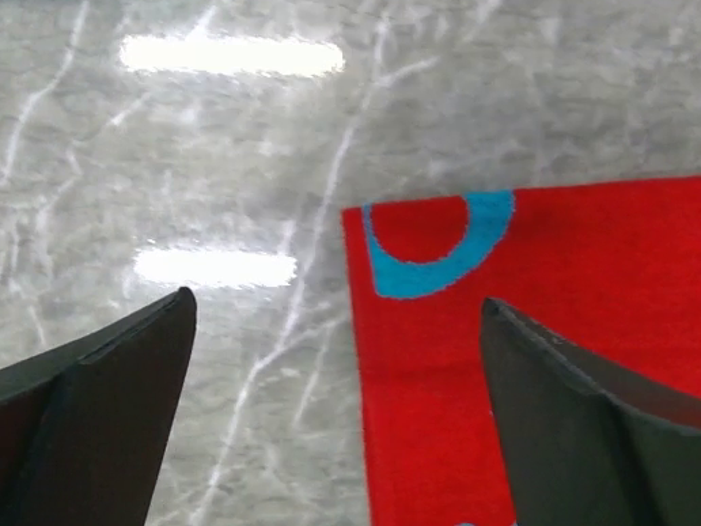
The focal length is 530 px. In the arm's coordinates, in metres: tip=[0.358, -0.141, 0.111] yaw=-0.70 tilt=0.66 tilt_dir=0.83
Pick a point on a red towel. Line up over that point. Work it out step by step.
Red towel: at (664, 275)
Spot straight below the gripper: (339, 235)
Error right in the picture ~ 0.150 m
Error up in the picture ~ -0.017 m
Picture right, in the arm's axes = (cos(yaw), sin(yaw)) = (cos(-0.70), sin(-0.70)) = (0.765, -0.644)
Picture up, in the arm's axes = (-sin(yaw), cos(yaw)) = (0.644, 0.765)
Move = error right * picture right + error up * picture up = 0.150 * (0.765, -0.644) + (-0.017) * (0.644, 0.765) = (0.104, -0.110) m
Goal = tip + move = (0.358, -0.141) + (0.104, -0.110) = (0.462, -0.251) m
Distance to move = sqrt(0.104**2 + (-0.110)**2) = 0.151 m
Lined up before the move (within 0.02 m)? 0.151 >= 0.02, so no
